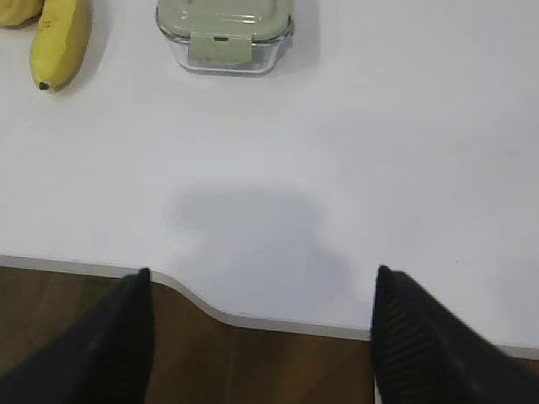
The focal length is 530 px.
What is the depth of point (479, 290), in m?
0.346
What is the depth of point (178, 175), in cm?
37.8
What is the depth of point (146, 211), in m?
0.359
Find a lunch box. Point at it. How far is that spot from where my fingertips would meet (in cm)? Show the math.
Where the fingertips would meet: at (262, 306), depth ~ 12.1 cm
Lunch box: at (227, 10), depth ~ 38.6 cm
Forward = object depth - fingertip depth = 38.6 - 12.1 = 26.5 cm
Right of the fingertips ~ -2.8 cm
Down from the fingertips ~ -16.0 cm
Straight-line distance = sqrt(forward**2 + right**2 + down**2) = sqrt(26.5**2 + (-2.8)**2 + (-16.0)**2) = 31.1 cm
